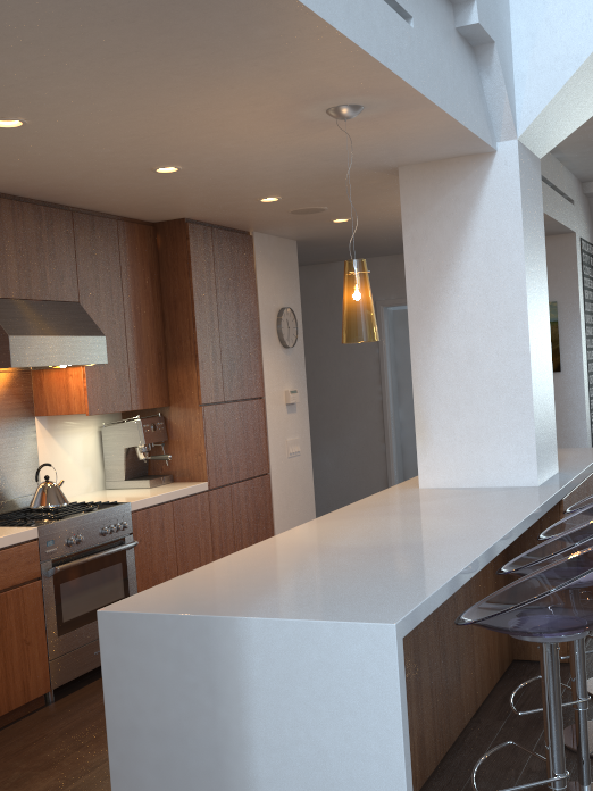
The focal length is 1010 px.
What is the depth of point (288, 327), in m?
7.407
